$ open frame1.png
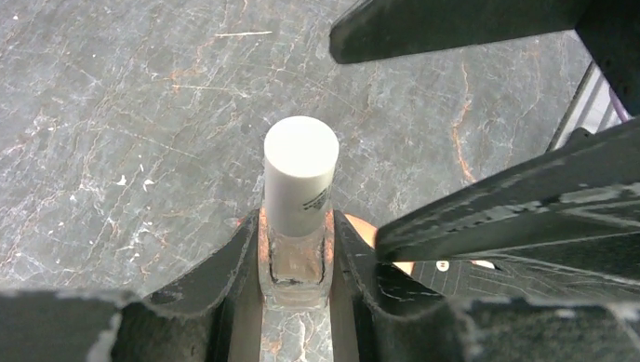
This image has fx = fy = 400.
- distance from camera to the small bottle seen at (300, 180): 8.0 centimetres
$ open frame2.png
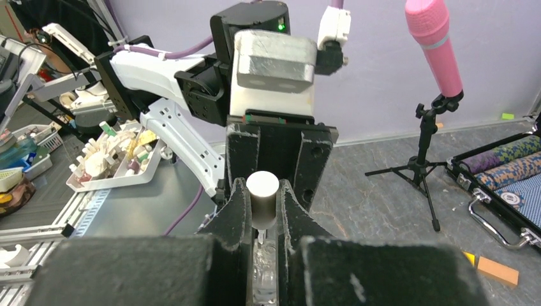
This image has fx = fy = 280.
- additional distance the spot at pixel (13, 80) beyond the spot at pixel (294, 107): 28.6 centimetres
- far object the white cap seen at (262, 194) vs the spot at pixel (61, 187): the spot at pixel (61, 187)
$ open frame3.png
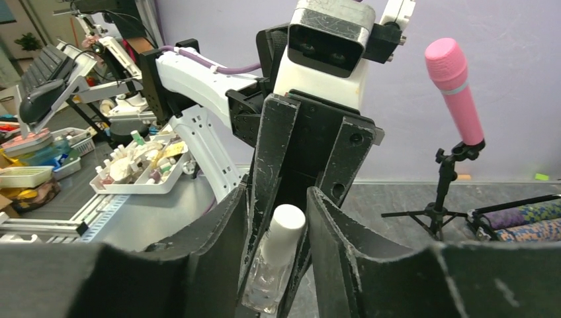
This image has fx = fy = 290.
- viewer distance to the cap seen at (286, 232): 13.1 centimetres
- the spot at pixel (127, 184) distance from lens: 81.7 centimetres
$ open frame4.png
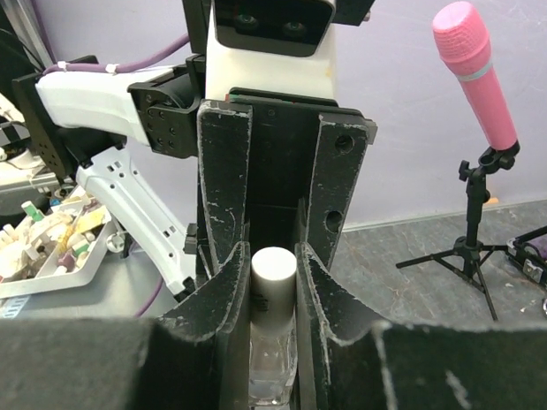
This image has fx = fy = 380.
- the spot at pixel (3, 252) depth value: 77.2 centimetres
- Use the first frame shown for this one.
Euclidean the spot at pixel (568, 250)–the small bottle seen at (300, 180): 6.4 centimetres
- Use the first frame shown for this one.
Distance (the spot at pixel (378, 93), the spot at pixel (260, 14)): 18.1 centimetres
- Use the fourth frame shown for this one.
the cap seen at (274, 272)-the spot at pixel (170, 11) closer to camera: the cap seen at (274, 272)
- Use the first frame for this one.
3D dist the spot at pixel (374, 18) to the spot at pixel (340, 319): 7.9 centimetres
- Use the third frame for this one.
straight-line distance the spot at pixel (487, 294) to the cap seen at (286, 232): 10.4 centimetres
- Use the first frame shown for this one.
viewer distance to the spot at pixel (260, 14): 50.3 centimetres
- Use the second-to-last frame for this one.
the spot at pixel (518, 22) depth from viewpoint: 55.9 centimetres
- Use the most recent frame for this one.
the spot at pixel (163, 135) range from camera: 29.8 centimetres
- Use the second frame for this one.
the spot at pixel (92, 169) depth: 79.2 centimetres
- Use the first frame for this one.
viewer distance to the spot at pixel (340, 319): 9.9 centimetres
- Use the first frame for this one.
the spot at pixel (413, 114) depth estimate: 50.1 centimetres
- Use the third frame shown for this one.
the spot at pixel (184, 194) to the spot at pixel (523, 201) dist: 80.6 centimetres
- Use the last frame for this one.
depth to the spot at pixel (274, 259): 12.7 centimetres
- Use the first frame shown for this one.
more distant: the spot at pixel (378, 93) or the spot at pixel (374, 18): the spot at pixel (378, 93)
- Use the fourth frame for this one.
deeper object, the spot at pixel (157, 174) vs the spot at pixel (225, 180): the spot at pixel (157, 174)
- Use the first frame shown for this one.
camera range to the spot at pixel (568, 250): 9.3 centimetres
